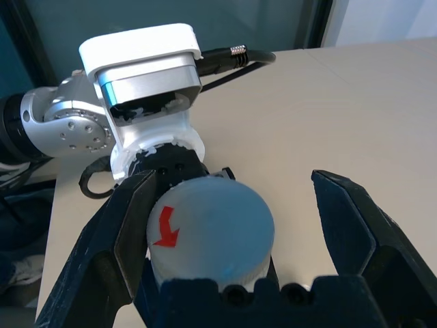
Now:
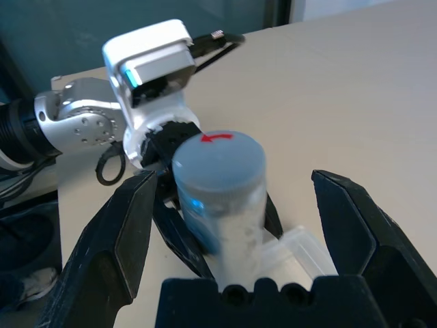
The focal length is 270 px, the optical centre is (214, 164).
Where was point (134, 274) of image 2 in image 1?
on the gripper
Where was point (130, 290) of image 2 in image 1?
on the gripper
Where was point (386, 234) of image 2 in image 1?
on the gripper
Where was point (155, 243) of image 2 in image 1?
hidden
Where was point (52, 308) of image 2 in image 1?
on the gripper
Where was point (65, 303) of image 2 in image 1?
on the gripper
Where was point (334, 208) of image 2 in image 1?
on the gripper
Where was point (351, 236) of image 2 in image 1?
on the gripper
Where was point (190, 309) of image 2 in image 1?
on the gripper
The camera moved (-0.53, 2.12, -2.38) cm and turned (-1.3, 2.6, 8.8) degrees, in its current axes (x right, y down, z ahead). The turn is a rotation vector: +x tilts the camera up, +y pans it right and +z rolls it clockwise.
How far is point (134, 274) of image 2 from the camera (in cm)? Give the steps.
In image 1: it moves with the camera, so can't triangulate
Depth by eye ≈ 9.4 cm
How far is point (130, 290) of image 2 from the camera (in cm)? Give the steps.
In image 1: it moves with the camera, so can't triangulate
Depth by eye ≈ 8.9 cm
